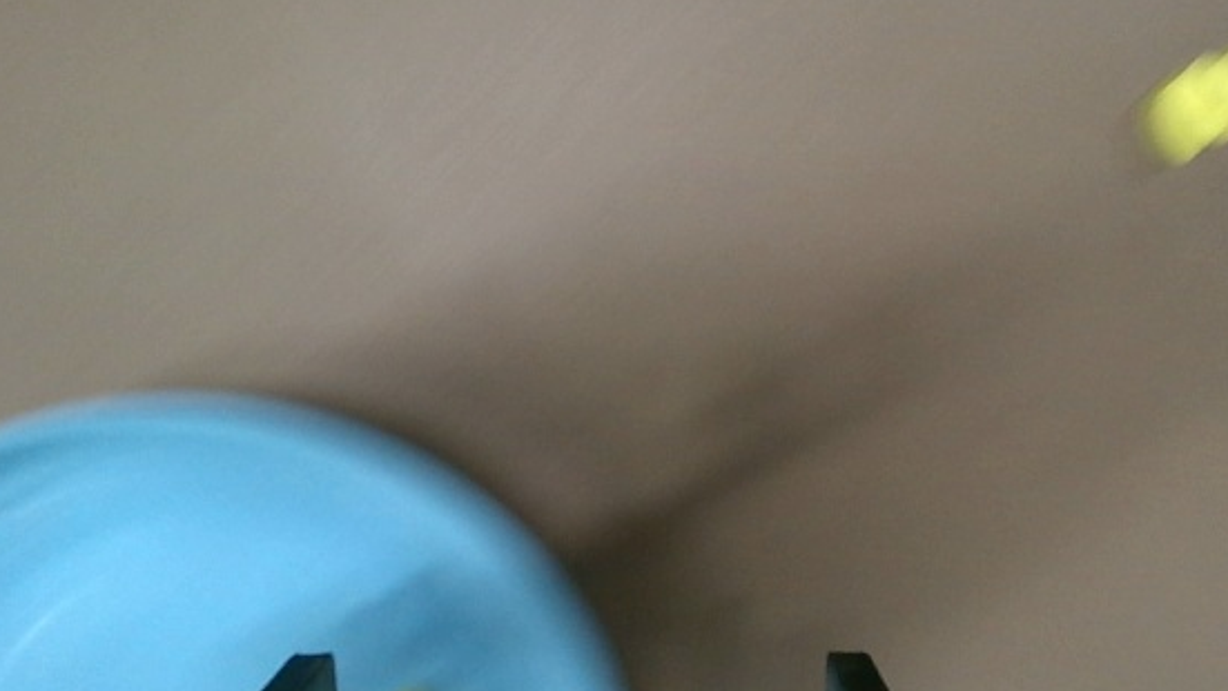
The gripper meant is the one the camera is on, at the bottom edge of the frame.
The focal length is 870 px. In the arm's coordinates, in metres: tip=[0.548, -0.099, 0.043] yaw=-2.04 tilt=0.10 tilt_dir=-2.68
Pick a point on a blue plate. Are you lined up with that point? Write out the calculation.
Blue plate: at (128, 556)
Where the gripper would land: (579, 567)
Offset right in the image ~ -0.105 m
Offset up in the image ~ 0.011 m
Image right, in the arm's axes = (cos(yaw), sin(yaw)) = (cos(-2.04), sin(-2.04)) = (-0.452, -0.892)
Image up, in the arm's axes = (-sin(yaw), cos(yaw)) = (0.892, -0.452)
Move = offset right * image right + offset up * image up = -0.105 * (-0.452, -0.892) + 0.011 * (0.892, -0.452) = (0.057, 0.089) m
Target = tip + move = (0.548, -0.099) + (0.057, 0.089) = (0.605, -0.010) m
Distance to move = sqrt(0.057**2 + 0.089**2) = 0.106 m
Lined up (within 0.02 m)? 0.106 >= 0.02, so no
